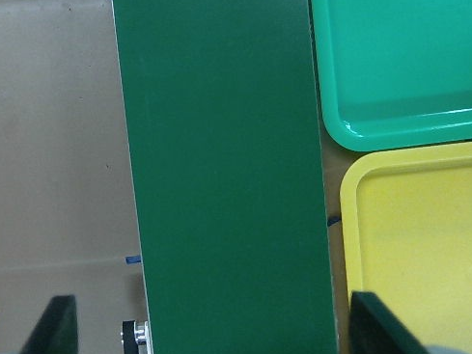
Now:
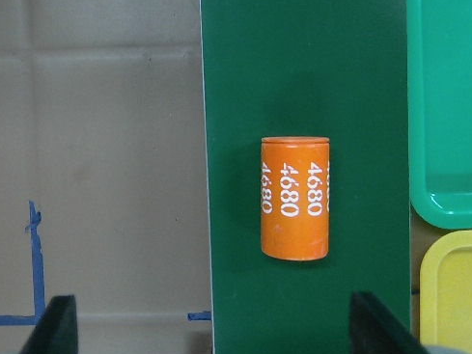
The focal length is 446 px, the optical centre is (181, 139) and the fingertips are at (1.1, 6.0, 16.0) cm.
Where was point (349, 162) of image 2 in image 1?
[258, 102]
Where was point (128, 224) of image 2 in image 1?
[61, 174]
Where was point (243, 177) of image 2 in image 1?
[160, 122]
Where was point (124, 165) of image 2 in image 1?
[51, 116]
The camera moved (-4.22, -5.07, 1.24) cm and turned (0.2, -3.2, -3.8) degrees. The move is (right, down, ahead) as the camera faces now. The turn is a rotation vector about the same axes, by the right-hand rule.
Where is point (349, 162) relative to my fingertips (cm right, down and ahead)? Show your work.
Same point in image 1: (258, 102)
Lens distortion: small
With the camera's turn undone = (258, 102) rotated by (-0.2, 3.2, 3.8) degrees = (286, 109)
Disparity in x = 286 - 349 = -63 px
Pixels from centre = 286 - 181 = 105 px
Depth = (focal length · move right - pixels from centre · move ahead) / disparity = (446 · (-4.22) - 105 · 1.24) / (-63) = (-1882.12 - 130.2) / (-63) = -2012.32 / (-63) = 31.9 cm
Right of the camera = (x - centre x) · depth / focal length = (349 - 181) · 31.9 / 446 = 12.0 cm
Down from the camera = (y - centre y) · depth / focal length = (162 - 139) · 31.9 / 446 = 1.6 cm
From the fingertips = (right, down, depth) - fingertips = (12.0, 1.6, 31.9) - (1.1, 6.0, 16.0) = (10.9, -4.4, 15.9) cm
Would the fingertips close on that exact spot? no
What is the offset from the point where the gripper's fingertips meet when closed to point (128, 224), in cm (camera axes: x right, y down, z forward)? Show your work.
Same point in image 1: (61, 174)
Lens distortion: small
With the camera's turn undone = (61, 174) rotated by (-0.2, 3.2, 3.8) degrees = (85, 168)
Disparity in y = 168 - 224 = -56 px
Pixels from centre = 168 - 139 = 29 px
Depth = (focal length · move down - pixels from centre · move ahead) / disparity = (446 · (-5.07) - 29 · 1.24) / (-56) = (-2261.22 - 35.96) / (-56) = -2297.18 / (-56) = 41.0 cm
Right of the camera = (x - centre x) · depth / focal length = (128 - 181) · 41.0 / 446 = -4.9 cm
Down from the camera = (y - centre y) · depth / focal length = (224 - 139) · 41.0 / 446 = 7.8 cm
From the fingertips = (right, down, depth) - fingertips = (-4.9, 7.8, 41.0) - (1.1, 6.0, 16.0) = (-6.0, 1.8, 25.0) cm
Would the fingertips close on that exact spot? no
